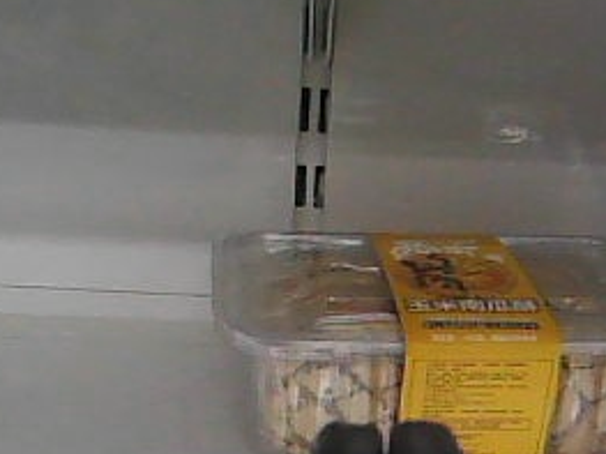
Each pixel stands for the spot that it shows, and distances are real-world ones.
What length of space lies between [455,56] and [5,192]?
29.0 cm

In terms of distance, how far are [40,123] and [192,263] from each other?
4.99 inches

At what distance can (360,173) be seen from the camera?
0.71 meters

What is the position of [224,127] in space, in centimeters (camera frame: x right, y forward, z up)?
(-4.7, 70.5, 6.1)

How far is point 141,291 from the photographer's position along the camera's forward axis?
740 millimetres

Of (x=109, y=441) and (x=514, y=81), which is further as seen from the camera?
(x=514, y=81)

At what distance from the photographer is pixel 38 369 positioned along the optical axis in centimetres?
67.4

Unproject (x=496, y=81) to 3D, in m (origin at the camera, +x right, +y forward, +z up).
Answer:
(0.119, 0.688, 0.089)

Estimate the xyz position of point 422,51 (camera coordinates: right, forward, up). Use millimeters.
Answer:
(73, 685, 106)

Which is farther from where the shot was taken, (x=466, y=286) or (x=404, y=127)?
(x=404, y=127)

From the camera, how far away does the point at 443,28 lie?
680 millimetres

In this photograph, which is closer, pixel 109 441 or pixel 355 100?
pixel 109 441

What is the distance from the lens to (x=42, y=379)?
0.66m

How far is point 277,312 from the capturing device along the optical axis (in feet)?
1.79

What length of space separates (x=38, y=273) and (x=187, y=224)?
0.10 m

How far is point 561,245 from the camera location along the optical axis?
2.132ft

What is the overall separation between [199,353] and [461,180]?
0.637 ft

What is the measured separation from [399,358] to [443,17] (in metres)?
0.25

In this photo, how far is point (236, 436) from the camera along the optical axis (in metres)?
0.61

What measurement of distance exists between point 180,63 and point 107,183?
0.295 feet

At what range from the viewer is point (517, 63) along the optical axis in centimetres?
68.4
